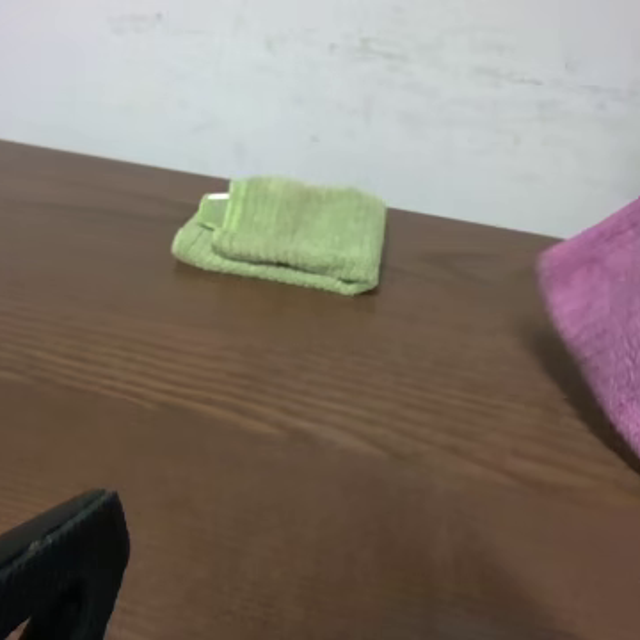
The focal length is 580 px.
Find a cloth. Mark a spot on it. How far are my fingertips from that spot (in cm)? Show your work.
Where the fingertips would meet: at (381, 524), depth ≈ 9.5 cm
Cloth: at (294, 232), depth ≈ 48.2 cm
Ahead = object depth − fingertip depth = 48.2 − 9.5 = 38.7 cm
Right of the fingertips ≈ -7.7 cm
Down from the fingertips ≈ -10.7 cm
Distance = √(ahead² + right² + down²) = √(38.7² + (-7.7)² + (-10.7)²) = 40.9 cm
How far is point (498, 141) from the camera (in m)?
0.588
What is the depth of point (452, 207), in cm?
62.9
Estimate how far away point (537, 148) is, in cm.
58.5
